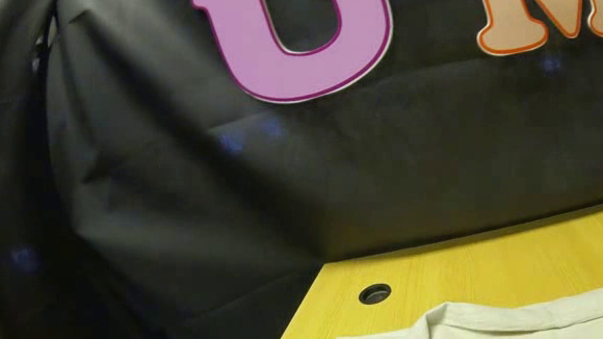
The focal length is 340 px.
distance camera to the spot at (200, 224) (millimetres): 605
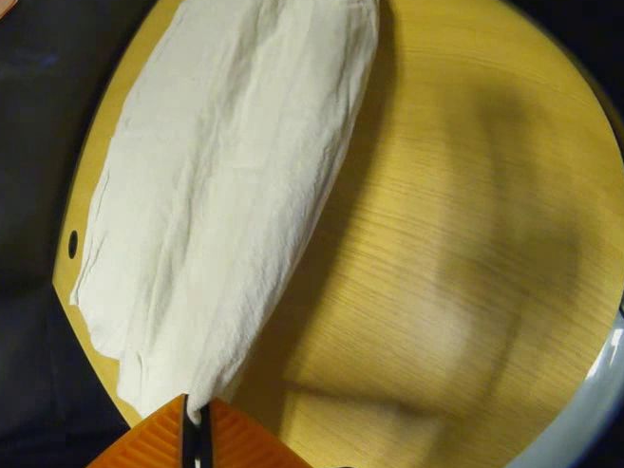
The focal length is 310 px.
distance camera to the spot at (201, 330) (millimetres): 202
